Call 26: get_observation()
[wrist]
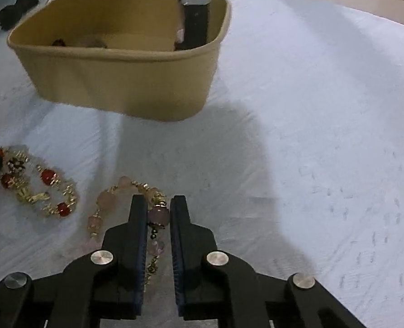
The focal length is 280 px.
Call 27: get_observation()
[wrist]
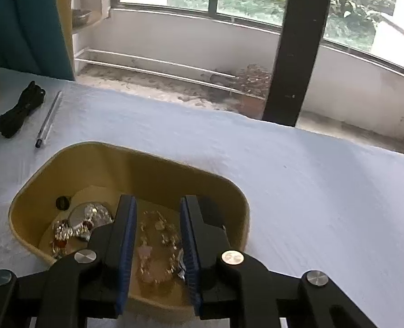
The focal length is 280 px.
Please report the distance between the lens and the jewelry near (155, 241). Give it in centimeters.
22.1
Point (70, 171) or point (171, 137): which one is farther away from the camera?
point (171, 137)
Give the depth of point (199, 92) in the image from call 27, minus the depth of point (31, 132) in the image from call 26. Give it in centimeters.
164.9
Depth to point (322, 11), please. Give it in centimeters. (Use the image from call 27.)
35.6
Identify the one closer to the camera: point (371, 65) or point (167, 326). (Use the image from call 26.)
point (167, 326)
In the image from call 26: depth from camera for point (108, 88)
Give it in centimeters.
16.4
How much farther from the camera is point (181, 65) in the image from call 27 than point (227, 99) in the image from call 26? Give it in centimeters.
162.2
